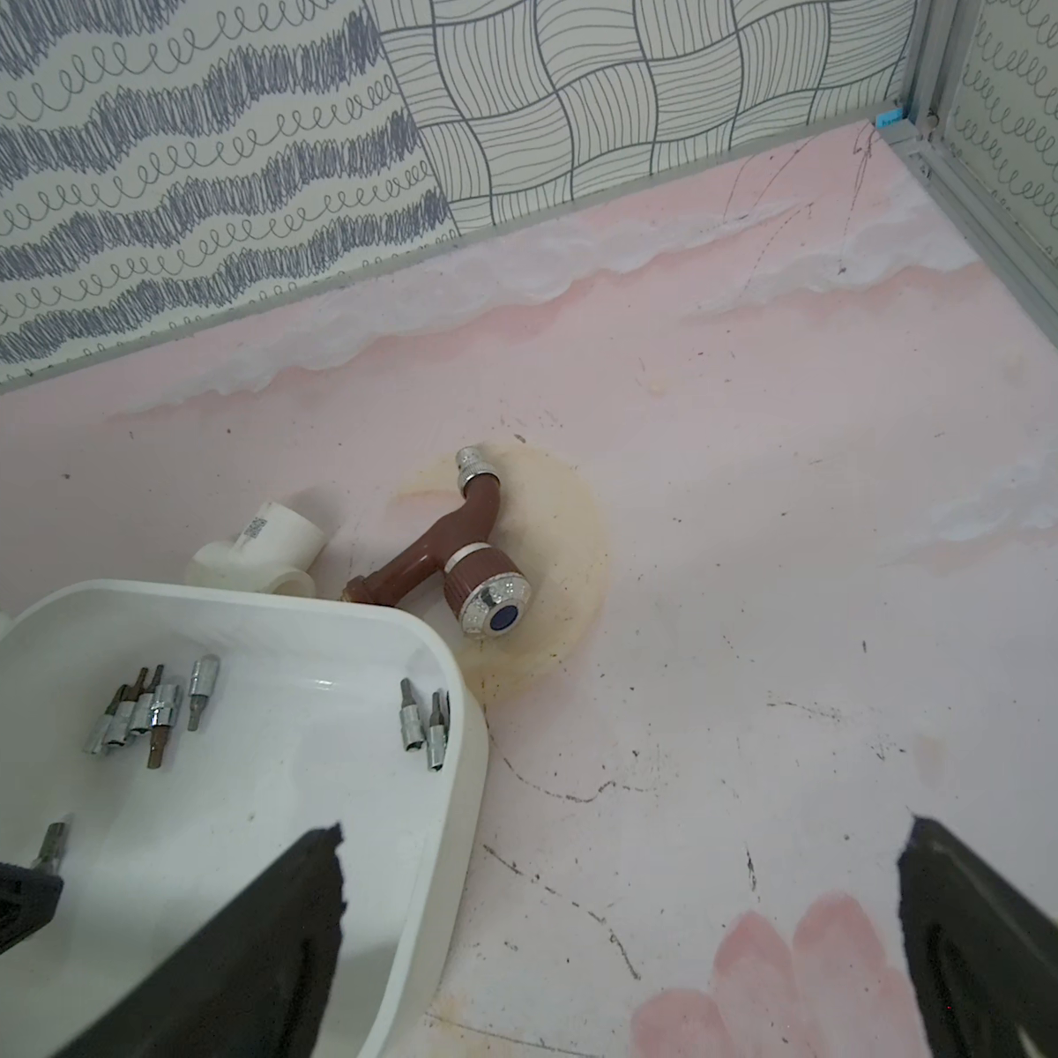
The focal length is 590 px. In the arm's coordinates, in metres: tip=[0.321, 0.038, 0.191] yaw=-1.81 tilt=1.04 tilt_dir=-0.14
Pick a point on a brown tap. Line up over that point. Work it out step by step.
Brown tap: at (472, 559)
Where the gripper would land: (685, 898)
Error right in the image: about -0.095 m
Error up in the image: about 0.132 m
Image right, in the arm's axes = (cos(yaw), sin(yaw)) = (cos(-1.81), sin(-1.81)) = (-0.237, -0.972)
Image up, in the arm's axes = (-sin(yaw), cos(yaw)) = (0.972, -0.237)
Move = error right * image right + error up * image up = -0.095 * (-0.237, -0.972) + 0.132 * (0.972, -0.237) = (0.151, 0.061) m
Target = tip + move = (0.321, 0.038) + (0.151, 0.061) = (0.472, 0.099) m
Distance to move = sqrt(0.151^2 + 0.061^2) = 0.163 m
Lined up already (within 0.02 m)? 0.163 >= 0.02, so no
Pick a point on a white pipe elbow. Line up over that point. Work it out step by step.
White pipe elbow: at (262, 551)
Where the gripper would land: (685, 898)
Error right in the image: about -0.212 m
Error up in the image: about 0.145 m
Image right, in the arm's axes = (cos(yaw), sin(yaw)) = (cos(-1.81), sin(-1.81)) = (-0.237, -0.972)
Image up, in the arm's axes = (-sin(yaw), cos(yaw)) = (0.972, -0.237)
Move = error right * image right + error up * image up = -0.212 * (-0.237, -0.972) + 0.145 * (0.972, -0.237) = (0.191, 0.172) m
Target = tip + move = (0.321, 0.038) + (0.191, 0.172) = (0.512, 0.210) m
Distance to move = sqrt(0.191^2 + 0.172^2) = 0.257 m
Lined up already (within 0.02 m)? 0.257 >= 0.02, so no
